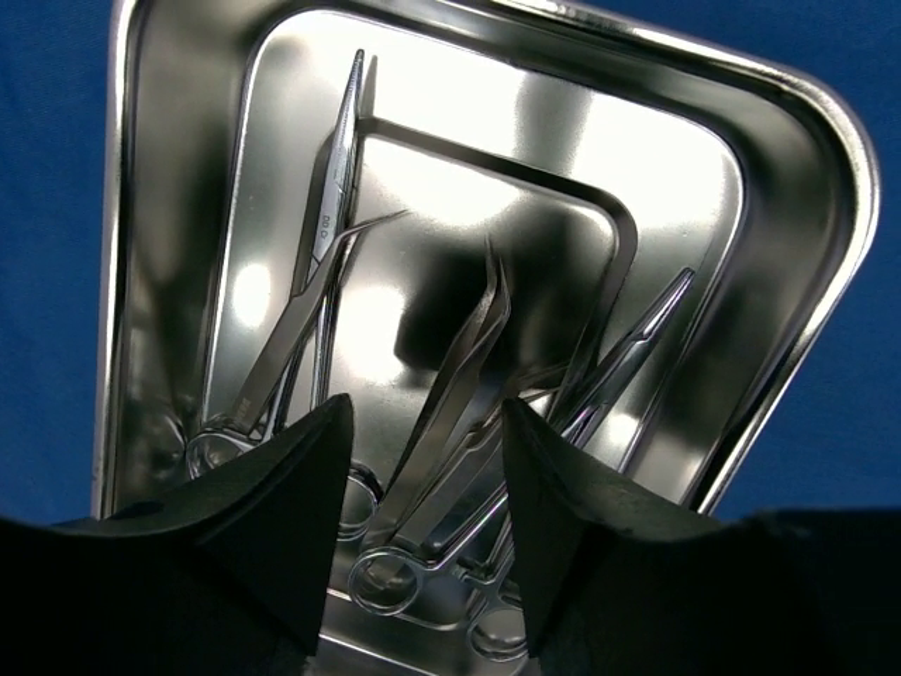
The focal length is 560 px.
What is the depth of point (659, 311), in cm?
15.8
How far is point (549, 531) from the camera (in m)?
0.083
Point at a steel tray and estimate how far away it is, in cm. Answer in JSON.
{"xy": [621, 151], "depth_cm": 14.6}
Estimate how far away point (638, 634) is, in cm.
5.4
